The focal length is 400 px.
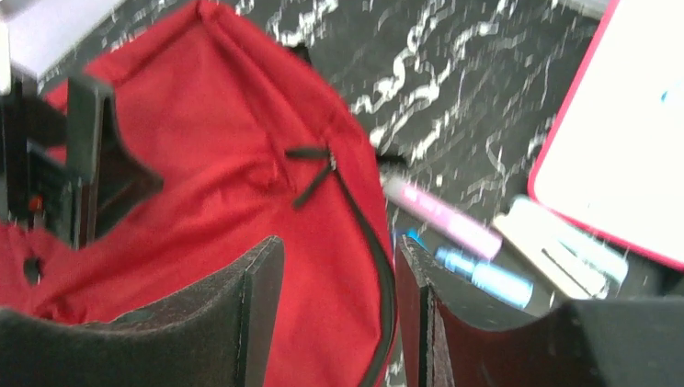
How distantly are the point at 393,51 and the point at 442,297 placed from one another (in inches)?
16.13

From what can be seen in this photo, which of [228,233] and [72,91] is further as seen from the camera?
[228,233]

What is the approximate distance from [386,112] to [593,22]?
0.801ft

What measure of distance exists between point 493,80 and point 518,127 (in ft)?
0.198

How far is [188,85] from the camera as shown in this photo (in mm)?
383

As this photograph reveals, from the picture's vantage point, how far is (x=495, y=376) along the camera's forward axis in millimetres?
52

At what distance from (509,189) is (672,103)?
0.138 metres

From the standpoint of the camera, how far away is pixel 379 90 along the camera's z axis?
1.423 ft

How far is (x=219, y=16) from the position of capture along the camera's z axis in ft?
1.289

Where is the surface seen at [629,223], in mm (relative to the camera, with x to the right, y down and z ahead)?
(229, 24, 306)

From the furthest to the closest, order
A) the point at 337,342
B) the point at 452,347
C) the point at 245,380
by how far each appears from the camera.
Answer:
the point at 337,342 > the point at 245,380 > the point at 452,347

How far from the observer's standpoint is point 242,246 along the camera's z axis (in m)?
0.326

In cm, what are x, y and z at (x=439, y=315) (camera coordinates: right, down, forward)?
(1.8, 2.3, 7.4)

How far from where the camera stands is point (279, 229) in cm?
32.3

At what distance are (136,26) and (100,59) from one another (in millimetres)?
142

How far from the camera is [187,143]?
36.3 centimetres

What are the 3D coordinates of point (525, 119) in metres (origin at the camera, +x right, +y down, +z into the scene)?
(0.183, -0.073, 0.390)

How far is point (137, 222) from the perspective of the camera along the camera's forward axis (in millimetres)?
332

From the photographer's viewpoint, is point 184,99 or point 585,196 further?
point 184,99

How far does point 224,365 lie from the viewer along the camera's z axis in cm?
8.2

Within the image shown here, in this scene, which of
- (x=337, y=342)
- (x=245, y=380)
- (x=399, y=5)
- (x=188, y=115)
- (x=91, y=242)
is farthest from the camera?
(x=399, y=5)

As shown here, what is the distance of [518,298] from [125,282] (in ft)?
1.068

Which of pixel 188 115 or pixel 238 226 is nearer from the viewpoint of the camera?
pixel 238 226
